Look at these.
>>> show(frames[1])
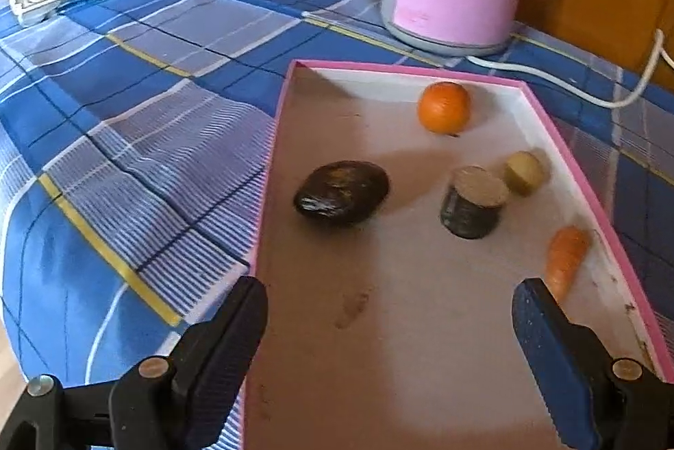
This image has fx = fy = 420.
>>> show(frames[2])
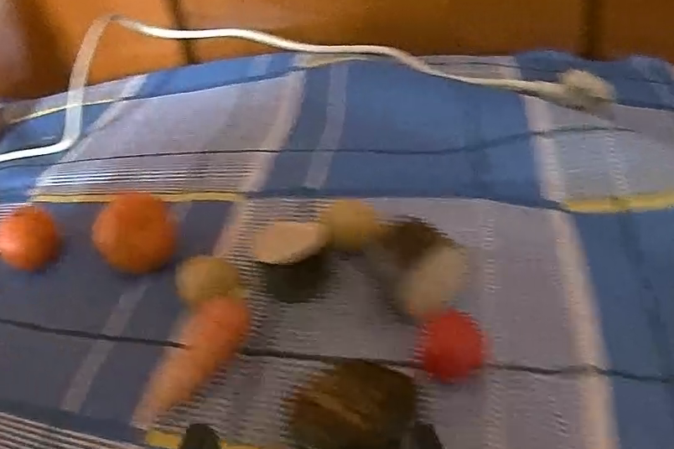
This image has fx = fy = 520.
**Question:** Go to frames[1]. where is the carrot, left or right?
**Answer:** right

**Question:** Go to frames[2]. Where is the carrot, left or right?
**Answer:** left

